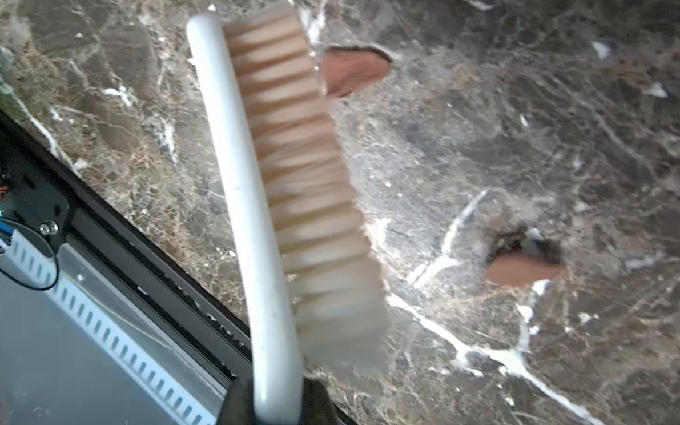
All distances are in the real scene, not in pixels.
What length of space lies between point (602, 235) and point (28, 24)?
393 millimetres

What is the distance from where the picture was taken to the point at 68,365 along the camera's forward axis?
363 mm

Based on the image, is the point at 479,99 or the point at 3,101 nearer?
the point at 479,99

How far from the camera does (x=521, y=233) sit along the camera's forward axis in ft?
0.754

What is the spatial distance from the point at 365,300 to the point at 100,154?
273 mm

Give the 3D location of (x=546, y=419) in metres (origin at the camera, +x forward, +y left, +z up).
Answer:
(0.265, -0.118, -0.113)

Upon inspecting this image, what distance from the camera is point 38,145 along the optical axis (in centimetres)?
28.3

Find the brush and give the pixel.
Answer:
(296, 193)

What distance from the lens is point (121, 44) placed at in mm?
237

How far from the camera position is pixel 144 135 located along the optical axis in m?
0.258

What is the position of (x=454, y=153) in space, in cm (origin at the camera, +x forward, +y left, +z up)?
(22.1, -5.9, 3.1)

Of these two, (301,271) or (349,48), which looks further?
(349,48)

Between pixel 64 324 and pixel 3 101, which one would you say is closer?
pixel 3 101

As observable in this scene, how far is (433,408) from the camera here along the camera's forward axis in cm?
28.2

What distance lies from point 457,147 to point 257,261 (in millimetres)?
166

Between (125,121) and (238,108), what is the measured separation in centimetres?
22.2

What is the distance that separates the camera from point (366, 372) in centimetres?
28.5

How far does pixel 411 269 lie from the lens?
0.820 ft
